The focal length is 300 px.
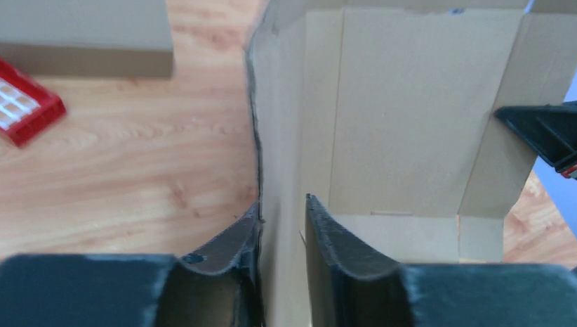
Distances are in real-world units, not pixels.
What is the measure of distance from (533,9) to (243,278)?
1.202ft

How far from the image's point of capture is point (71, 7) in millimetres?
362

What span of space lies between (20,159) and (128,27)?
0.645ft

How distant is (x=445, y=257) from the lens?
39.8 centimetres

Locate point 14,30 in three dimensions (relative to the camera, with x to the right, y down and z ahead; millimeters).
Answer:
(-294, -142, 325)

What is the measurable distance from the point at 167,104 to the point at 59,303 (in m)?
0.430

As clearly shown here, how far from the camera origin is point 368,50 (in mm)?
310

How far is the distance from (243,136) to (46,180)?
237 mm

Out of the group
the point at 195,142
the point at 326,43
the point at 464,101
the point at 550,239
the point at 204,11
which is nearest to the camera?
the point at 326,43

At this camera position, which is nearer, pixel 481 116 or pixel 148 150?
pixel 481 116

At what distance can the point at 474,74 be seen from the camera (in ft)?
1.046

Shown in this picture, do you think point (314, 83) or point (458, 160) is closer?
point (314, 83)

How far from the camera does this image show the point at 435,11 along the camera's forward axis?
0.294m

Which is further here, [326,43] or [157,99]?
[157,99]

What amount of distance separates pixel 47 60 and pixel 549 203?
0.945 m

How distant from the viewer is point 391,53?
31.2cm

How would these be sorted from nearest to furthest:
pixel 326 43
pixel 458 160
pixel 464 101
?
pixel 326 43, pixel 464 101, pixel 458 160

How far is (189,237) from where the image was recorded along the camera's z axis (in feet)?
1.178

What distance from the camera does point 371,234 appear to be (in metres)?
0.404

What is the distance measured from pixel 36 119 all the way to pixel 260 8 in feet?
1.377

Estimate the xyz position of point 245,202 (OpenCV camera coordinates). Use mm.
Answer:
(-57, 52, 403)

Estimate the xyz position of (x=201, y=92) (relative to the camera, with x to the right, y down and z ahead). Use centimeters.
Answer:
(-12.9, -10.6, 45.3)

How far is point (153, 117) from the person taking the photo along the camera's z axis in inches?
16.03
